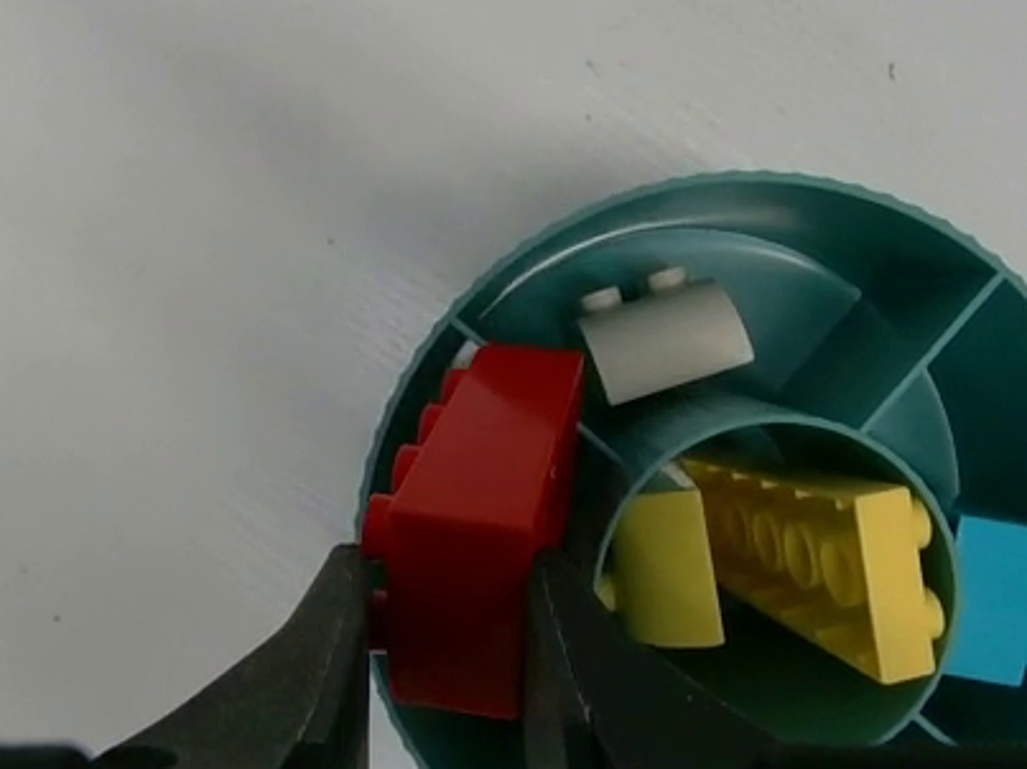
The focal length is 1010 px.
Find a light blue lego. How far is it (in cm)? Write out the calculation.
Pixel: (1005, 597)
Endpoints: (986, 681), (1014, 523)
Size in pixels = √((1014 - 986)² + (681 - 523)²) = 160 px
Actual size ≈ 3.2 cm
Depth = focal length · actual size / size in pixels = 1010 · 3.2 / 160 = 20.2 cm
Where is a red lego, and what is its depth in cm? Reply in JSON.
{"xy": [472, 513], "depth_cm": 13.3}
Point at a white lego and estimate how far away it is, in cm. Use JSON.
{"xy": [663, 339], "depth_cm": 21.1}
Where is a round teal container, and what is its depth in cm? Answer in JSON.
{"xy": [758, 189], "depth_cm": 19.5}
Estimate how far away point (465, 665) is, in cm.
13.7
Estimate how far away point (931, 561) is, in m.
0.17
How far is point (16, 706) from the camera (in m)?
0.30
